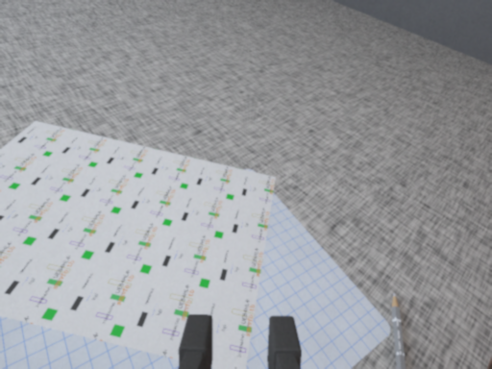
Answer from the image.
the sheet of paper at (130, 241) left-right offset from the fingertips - Left: 10 cm.
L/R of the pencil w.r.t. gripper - Right.
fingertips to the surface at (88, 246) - 20 cm.
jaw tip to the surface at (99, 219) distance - 22 cm.
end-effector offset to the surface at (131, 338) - Left: 8 cm, down: 8 cm, forward: 9 cm.
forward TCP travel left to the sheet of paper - 16 cm.
